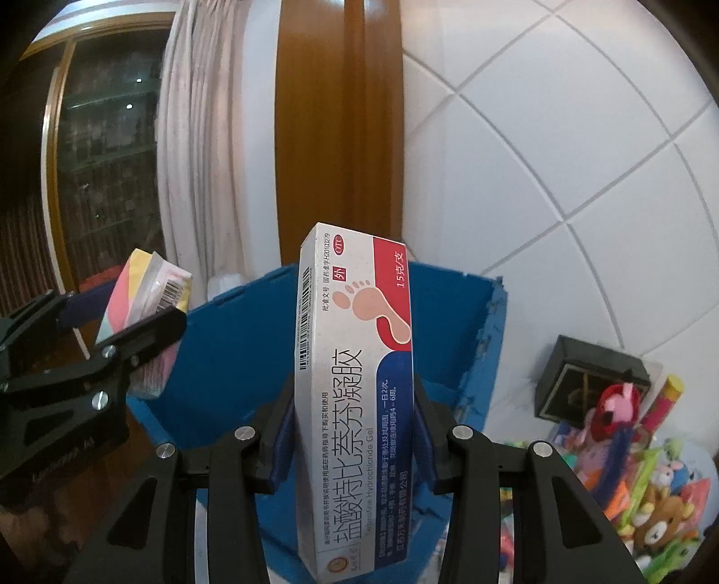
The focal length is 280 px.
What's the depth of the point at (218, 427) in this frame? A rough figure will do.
0.43 m.
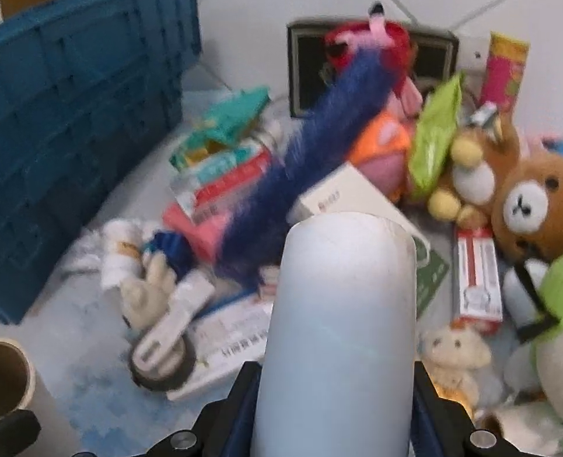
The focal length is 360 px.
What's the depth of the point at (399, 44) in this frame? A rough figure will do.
0.40 m.
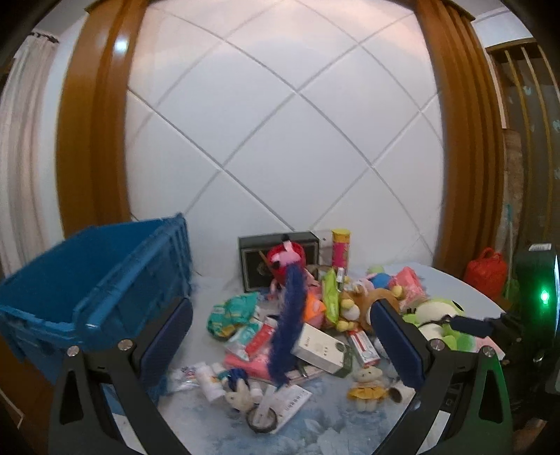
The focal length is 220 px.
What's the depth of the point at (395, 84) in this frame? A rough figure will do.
0.69 m.
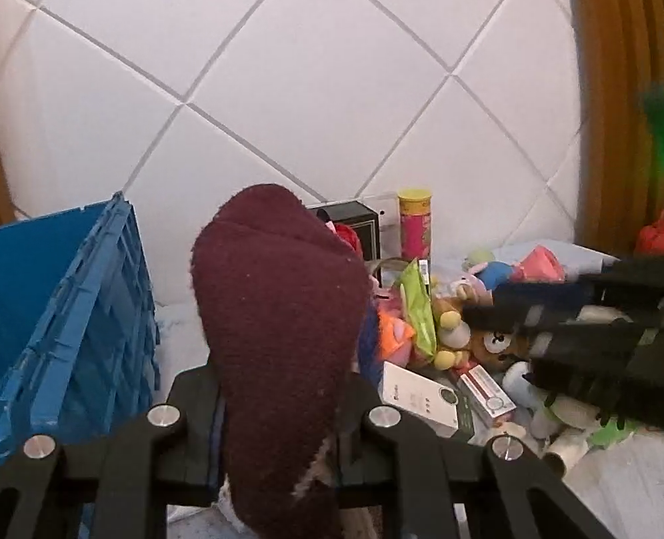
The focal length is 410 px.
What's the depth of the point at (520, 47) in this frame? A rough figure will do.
0.85 m.
